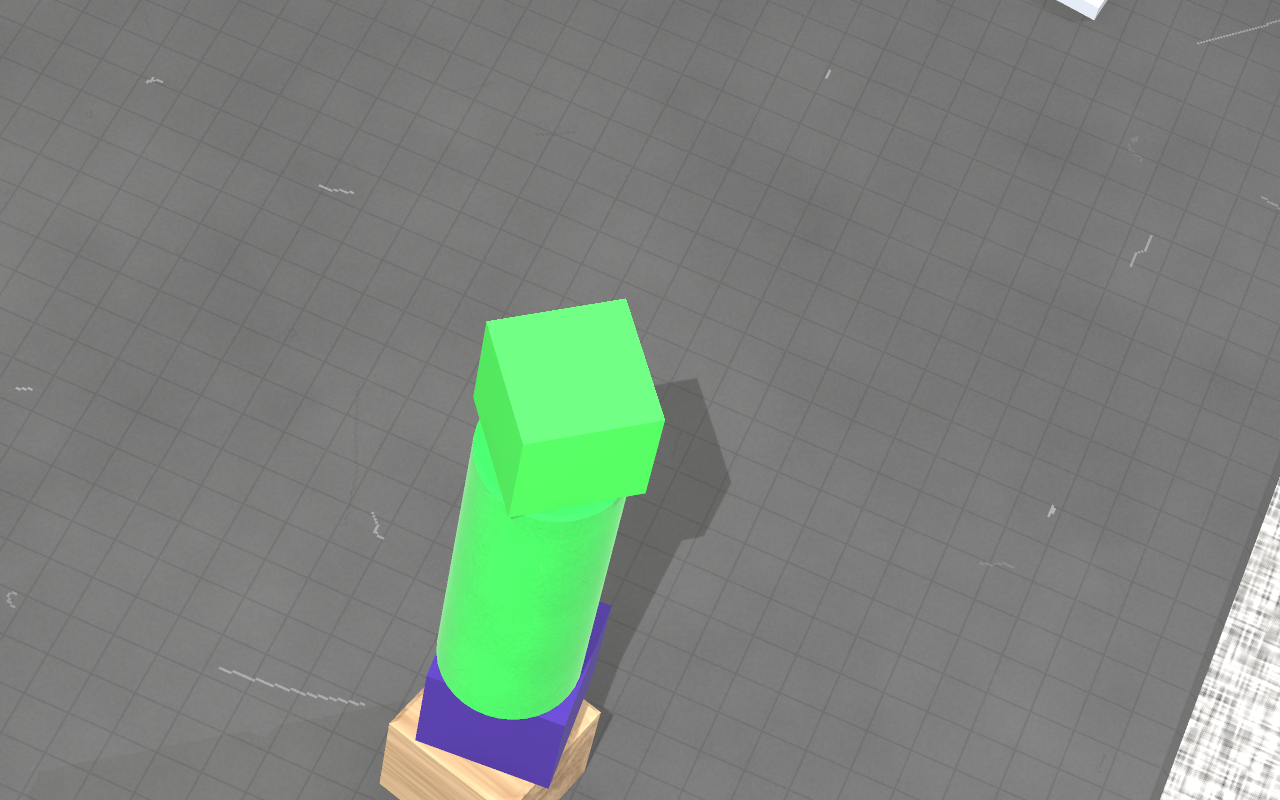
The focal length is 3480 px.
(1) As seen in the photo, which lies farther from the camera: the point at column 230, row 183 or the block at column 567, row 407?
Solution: point at column 230, row 183
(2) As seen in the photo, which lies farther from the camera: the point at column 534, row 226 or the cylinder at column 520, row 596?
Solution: point at column 534, row 226
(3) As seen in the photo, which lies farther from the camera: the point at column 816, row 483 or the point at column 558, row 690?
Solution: point at column 816, row 483
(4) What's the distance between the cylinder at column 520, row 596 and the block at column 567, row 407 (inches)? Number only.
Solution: 2.2
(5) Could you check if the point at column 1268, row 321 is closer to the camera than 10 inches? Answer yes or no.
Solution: No
